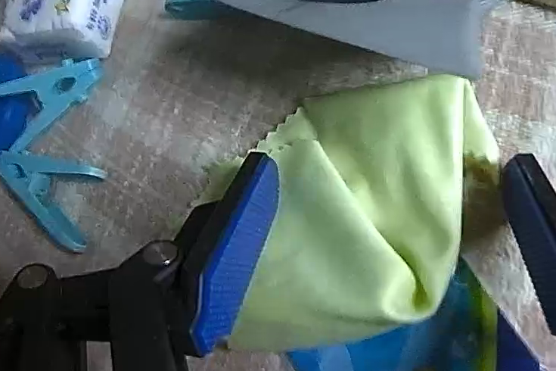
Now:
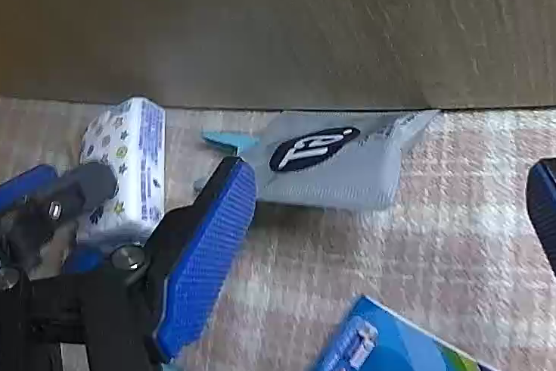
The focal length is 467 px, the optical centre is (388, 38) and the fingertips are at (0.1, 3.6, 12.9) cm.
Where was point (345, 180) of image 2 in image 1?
[405, 30]
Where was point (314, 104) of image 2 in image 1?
out of view
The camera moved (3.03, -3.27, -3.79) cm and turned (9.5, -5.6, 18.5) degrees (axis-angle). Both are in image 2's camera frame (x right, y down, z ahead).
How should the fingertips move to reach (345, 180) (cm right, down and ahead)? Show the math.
Same point in image 1: (405, 30)
Lens distortion: small
Corrected for the turn = (405, 30) rotated by (-9.5, 5.6, -18.5) degrees = (460, 94)
Disparity in x = 460 - 345 = 115 px
Pixels from centre = 460 - 388 = 72 px
Depth = (focal length * move right - pixels from centre * move ahead) / disparity = (467 * 3.03 - 72 * (-3.79)) / 115 = (1415.01 - (-272.88)) / 115 = 1687.89 / 115 = 14.7 cm
Right of the camera = (x - centre x) * depth / focal length = (345 - 388) * 14.7 / 467 = -1.4 cm
Down from the camera = (y - centre y) * depth / focal length = (180 - 38) * 14.7 / 467 = 4.5 cm
Offset = (right, down, depth) - fingertips = (-1.4, 4.5, 14.7) - (0.1, 3.6, 12.9) = (-1.5, 0.9, 1.8) cm
Would the fingertips close on that exact spot? maybe
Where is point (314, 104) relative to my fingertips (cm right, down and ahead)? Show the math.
Same point in image 1: out of view, so can't triangulate
Estimated depth: about 20.0 cm
Right of the camera = (x - centre x) * depth / focal length = (314 - 388) * 20.0 / 467 = -3.2 cm
Down from the camera = (y - centre y) * depth / focal length = (104 - 38) * 20.0 / 467 = 2.8 cm
Offset = (right, down, depth) - fingertips = (-3.2, 2.8, 20.0) - (0.1, 3.6, 12.9) = (-3.3, -0.8, 7.1) cm
Would the fingertips close on that exact spot? no
